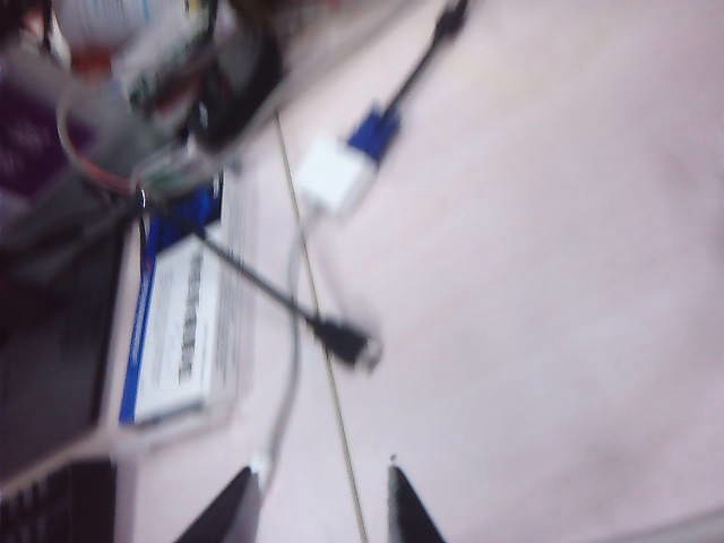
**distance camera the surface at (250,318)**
Looks like 13.9 in.

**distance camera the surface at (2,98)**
Looks like 16.1 in.

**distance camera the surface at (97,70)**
Looks like 19.6 in.

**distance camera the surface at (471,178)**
Looks like 11.2 in.

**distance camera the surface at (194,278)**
Looks like 14.7 in.

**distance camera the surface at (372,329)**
Looks like 11.2 in.

